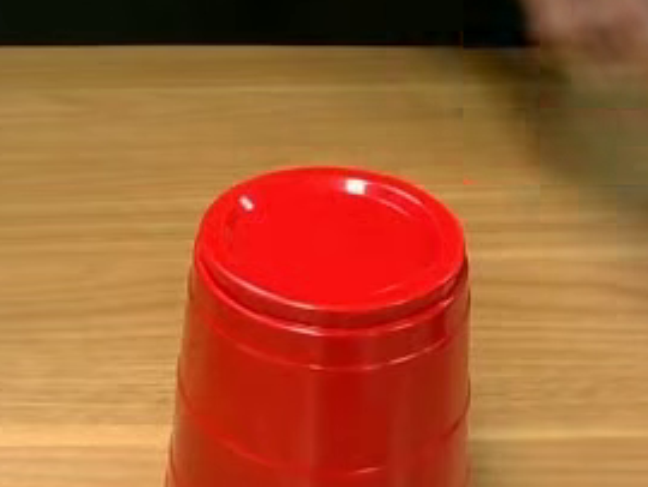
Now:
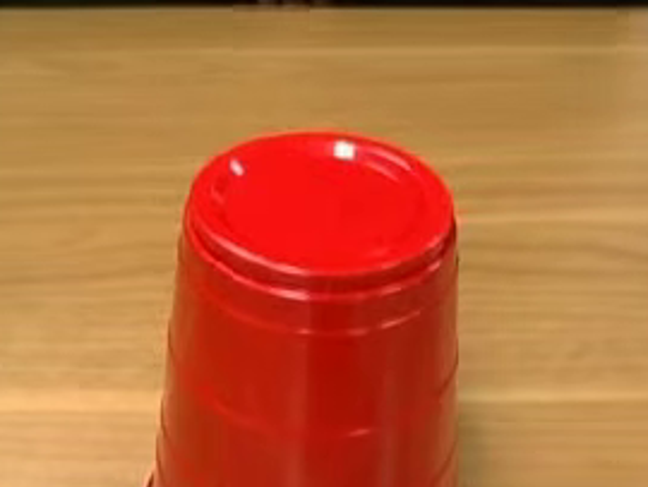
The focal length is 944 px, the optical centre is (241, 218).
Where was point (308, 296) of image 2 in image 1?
[319, 332]
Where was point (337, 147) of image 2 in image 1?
[348, 183]
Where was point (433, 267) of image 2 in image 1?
[444, 303]
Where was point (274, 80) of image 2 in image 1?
[283, 117]
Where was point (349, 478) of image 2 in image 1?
out of view
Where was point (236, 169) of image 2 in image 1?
[246, 204]
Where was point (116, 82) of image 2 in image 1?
[126, 119]
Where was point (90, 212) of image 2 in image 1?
[99, 248]
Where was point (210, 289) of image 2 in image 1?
[219, 324]
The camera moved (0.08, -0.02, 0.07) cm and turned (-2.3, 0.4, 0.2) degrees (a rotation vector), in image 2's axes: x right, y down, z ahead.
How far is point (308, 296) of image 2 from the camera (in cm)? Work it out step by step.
Same point in image 1: (319, 332)
Lens distortion: small
Without the rotation = (319, 332) rotated by (2.3, -0.4, -0.2) degrees = (312, 293)
Disparity in x = 312 - 308 = 4 px, too small to triangulate
Estimated depth ≈ 19.6 cm
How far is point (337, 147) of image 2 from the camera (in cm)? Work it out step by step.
Same point in image 1: (348, 183)
Lens distortion: small
Without the rotation = (348, 183) rotated by (2.3, -0.4, -0.2) degrees = (341, 145)
Disparity in x = 341 - 337 = 4 px, too small to triangulate
Estimated depth ≈ 23.5 cm
